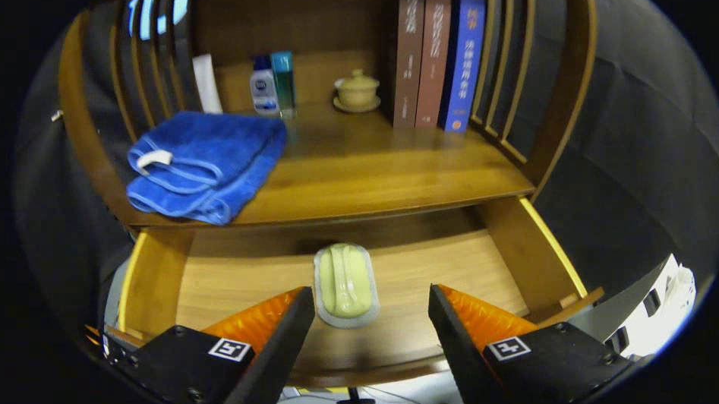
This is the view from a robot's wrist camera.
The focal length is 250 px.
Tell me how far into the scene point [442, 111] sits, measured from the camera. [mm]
About 360mm.
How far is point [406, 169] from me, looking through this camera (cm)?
About 29.6cm.
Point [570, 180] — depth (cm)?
About 61.4cm.
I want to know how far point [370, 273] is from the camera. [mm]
About 286mm.
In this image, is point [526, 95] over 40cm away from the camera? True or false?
True.
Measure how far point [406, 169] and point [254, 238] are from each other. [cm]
About 24.3cm.
